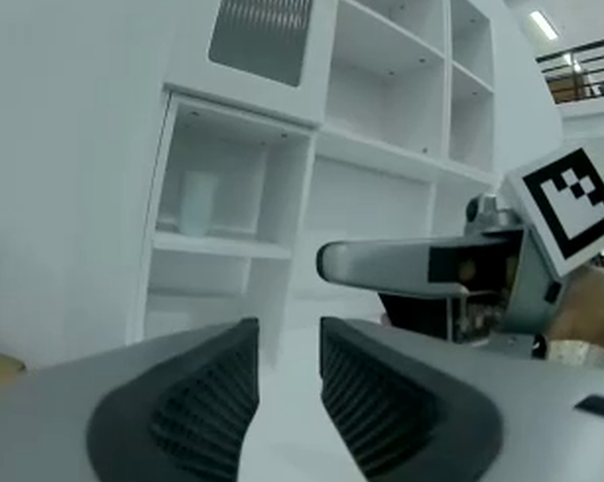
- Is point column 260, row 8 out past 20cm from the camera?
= yes
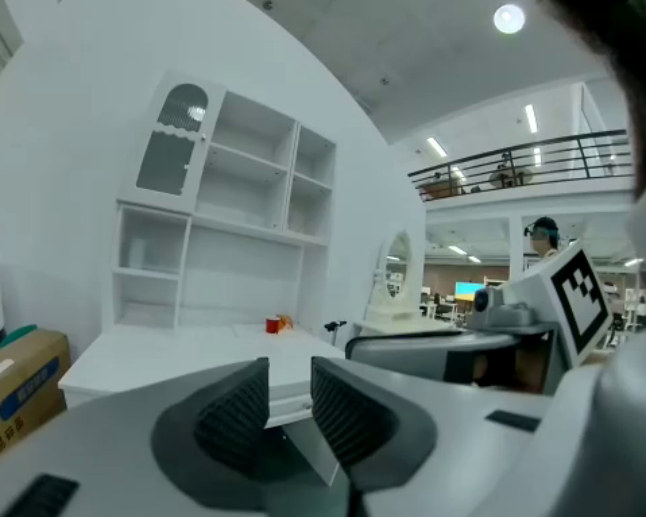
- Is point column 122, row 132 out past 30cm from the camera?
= yes
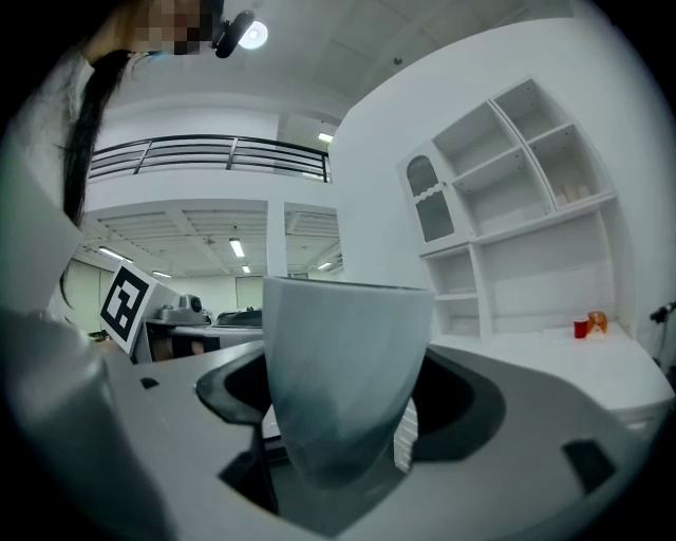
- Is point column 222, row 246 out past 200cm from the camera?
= yes
